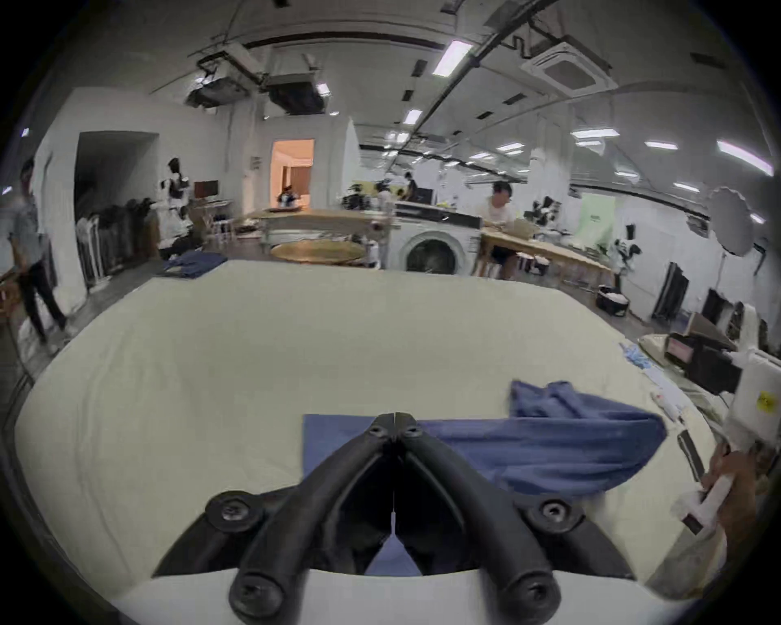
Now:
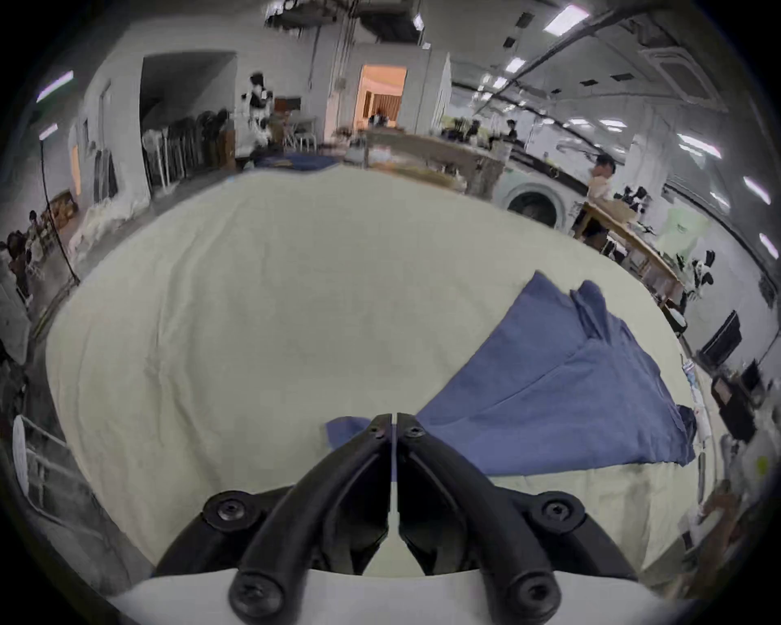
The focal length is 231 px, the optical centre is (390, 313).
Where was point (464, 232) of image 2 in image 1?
[319, 317]
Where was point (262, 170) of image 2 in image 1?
[160, 279]
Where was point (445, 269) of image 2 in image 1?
[277, 369]
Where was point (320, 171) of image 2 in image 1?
[206, 274]
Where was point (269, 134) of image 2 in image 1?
[189, 222]
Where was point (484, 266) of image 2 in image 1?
[325, 354]
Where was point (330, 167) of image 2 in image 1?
[218, 267]
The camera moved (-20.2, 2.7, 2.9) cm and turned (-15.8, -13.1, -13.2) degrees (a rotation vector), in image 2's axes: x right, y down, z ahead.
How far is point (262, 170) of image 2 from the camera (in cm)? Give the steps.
Match in image 1: (160, 279)
Lens distortion: too large to triangulate
Depth ≈ 65.4 cm
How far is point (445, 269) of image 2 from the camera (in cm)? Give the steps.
Match in image 1: (277, 369)
Lens distortion: too large to triangulate
Depth ≈ 37.3 cm
